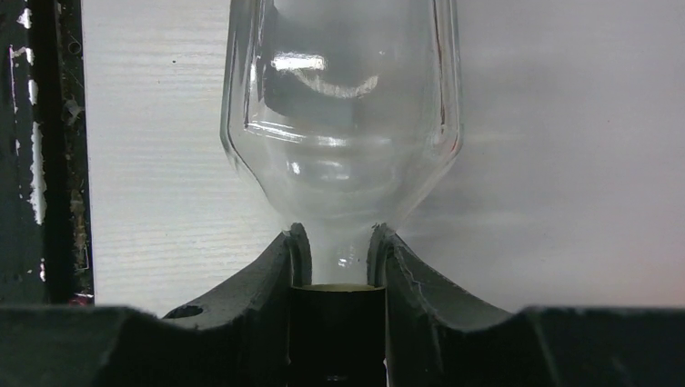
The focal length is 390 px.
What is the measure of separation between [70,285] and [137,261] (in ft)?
0.12

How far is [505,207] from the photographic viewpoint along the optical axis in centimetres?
19.3

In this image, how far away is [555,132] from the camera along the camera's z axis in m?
0.19

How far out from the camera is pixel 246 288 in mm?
88

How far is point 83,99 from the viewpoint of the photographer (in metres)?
0.19

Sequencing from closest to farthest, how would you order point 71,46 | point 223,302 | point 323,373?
point 223,302, point 323,373, point 71,46

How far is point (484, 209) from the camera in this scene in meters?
0.19

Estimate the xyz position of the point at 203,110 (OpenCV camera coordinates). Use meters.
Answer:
(-0.066, -0.040, 0.187)

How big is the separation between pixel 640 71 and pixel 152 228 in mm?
254

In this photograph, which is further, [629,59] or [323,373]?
[629,59]

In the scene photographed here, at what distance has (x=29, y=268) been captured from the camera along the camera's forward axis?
18.2 cm

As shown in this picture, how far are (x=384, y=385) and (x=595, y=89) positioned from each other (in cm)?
17.9

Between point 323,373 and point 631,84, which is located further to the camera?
point 631,84

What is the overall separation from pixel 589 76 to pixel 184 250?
217 mm

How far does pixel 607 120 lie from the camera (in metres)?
0.20

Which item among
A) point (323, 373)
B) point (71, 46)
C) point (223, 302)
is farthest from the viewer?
point (71, 46)

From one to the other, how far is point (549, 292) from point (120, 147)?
22.0 centimetres

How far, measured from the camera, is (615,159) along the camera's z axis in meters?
0.20

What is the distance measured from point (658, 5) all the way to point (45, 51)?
30.1 centimetres

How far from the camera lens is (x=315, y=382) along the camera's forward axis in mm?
101

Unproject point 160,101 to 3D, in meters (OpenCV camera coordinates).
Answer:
(-0.086, -0.044, 0.186)

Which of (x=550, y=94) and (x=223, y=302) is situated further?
(x=550, y=94)

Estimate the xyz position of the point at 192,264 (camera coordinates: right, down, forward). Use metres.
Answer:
(-0.071, 0.034, 0.187)
